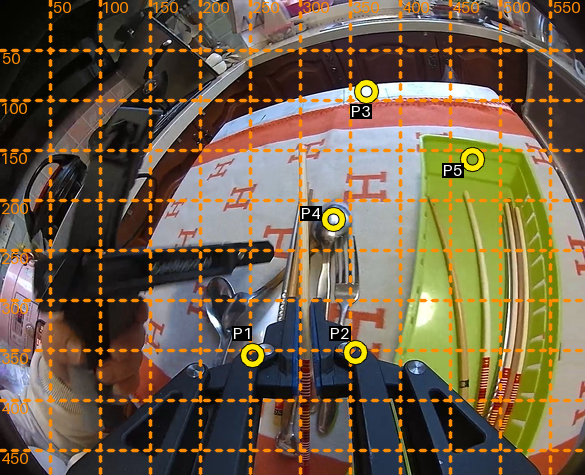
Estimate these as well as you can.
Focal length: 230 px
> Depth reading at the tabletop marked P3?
Roughly 13.7 in.
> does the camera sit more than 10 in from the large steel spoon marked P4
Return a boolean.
false
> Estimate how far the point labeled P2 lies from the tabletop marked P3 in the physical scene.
18.0 in
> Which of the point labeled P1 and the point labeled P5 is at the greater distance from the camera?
I'd go with the point labeled P5.
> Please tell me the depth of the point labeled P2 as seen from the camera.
3.0 in from the camera.
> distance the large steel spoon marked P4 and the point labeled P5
~6.4 in
